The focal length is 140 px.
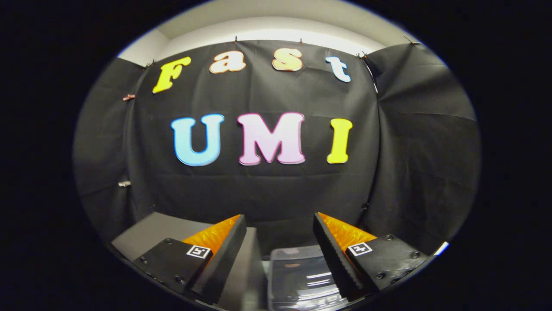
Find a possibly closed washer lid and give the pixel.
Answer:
[302,277]

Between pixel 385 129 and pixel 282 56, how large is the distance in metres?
0.924

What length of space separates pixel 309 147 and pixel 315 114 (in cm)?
22.2

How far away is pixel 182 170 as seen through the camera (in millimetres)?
645

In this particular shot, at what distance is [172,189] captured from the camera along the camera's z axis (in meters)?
0.642

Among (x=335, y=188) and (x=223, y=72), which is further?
(x=335, y=188)

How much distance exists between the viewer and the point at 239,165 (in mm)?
719

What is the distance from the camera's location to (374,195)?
0.894m

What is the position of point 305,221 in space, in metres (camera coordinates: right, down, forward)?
(0.165, 0.444, 0.822)

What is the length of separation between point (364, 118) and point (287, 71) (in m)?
0.631

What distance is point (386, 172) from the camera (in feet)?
2.662

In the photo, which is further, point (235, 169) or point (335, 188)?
point (335, 188)

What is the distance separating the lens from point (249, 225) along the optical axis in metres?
0.761

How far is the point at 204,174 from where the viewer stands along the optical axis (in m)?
0.680

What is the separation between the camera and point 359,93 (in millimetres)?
791

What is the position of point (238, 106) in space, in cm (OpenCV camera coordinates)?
(-22.0, -33.1, 67.6)

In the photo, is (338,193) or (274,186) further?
(338,193)

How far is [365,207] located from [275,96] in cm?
110.7
